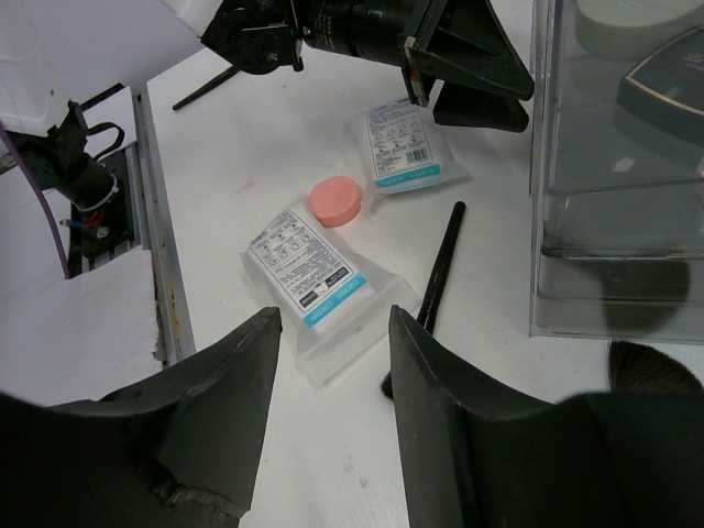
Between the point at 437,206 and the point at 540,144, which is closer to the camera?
the point at 540,144

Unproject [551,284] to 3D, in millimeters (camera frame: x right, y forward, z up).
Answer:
(119, 257, -8)

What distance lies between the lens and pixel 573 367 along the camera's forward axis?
0.301m

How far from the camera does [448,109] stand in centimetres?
35.2

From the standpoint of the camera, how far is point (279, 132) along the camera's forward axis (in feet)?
1.828

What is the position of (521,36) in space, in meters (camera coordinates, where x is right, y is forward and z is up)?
(0.201, 0.504, 0.276)

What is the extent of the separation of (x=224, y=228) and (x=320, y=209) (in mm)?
129

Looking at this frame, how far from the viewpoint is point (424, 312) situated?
1.152ft

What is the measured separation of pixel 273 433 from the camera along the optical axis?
34.6 centimetres

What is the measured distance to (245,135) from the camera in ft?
1.897

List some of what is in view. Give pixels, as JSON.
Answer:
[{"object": "dark compact", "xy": [671, 92]}]

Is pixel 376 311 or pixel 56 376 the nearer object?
pixel 376 311

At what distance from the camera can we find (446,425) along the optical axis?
0.063m

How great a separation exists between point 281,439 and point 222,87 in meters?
0.551

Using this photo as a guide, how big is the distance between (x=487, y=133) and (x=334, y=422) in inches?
12.56

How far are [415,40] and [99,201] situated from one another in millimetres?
480

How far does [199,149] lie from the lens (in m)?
0.599

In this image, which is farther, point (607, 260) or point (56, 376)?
point (56, 376)
